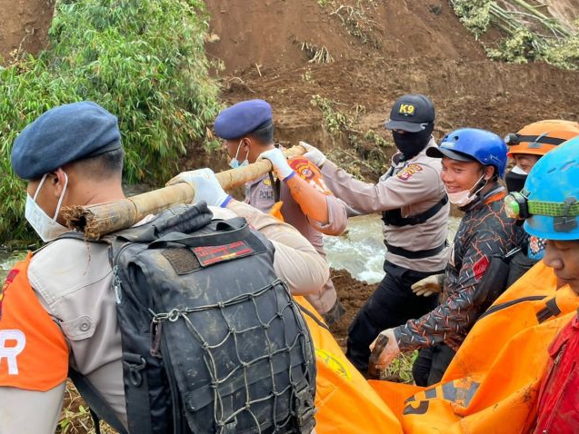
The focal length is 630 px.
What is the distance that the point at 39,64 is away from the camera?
26.1 ft

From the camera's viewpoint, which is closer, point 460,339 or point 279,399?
point 279,399

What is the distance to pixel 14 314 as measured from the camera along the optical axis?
136 cm

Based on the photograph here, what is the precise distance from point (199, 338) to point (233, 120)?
194 cm

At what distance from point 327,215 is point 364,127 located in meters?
8.66

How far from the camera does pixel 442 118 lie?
12.5 metres

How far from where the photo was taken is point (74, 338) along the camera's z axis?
1396mm

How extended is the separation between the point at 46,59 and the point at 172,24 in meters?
2.99

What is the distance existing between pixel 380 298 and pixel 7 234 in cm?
630

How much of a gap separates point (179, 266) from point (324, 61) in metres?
13.8

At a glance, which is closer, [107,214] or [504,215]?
[107,214]

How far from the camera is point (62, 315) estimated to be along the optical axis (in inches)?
54.5

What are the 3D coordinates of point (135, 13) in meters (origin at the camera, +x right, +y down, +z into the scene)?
(-2.20, -2.92, 8.89)

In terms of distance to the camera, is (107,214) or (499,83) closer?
(107,214)

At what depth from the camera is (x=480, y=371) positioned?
227cm

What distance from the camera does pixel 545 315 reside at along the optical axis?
211 centimetres

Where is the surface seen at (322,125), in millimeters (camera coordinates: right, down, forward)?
(545, -1532, 10553)

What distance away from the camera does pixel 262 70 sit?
14.1 meters

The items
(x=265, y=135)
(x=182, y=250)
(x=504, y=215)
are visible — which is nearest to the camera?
(x=182, y=250)

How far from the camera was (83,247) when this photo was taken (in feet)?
4.77

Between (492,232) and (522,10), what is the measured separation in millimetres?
17390

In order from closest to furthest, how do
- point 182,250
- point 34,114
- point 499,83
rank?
point 182,250 → point 34,114 → point 499,83

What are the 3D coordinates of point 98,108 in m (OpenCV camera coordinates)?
(-0.50, -0.29, 1.63)
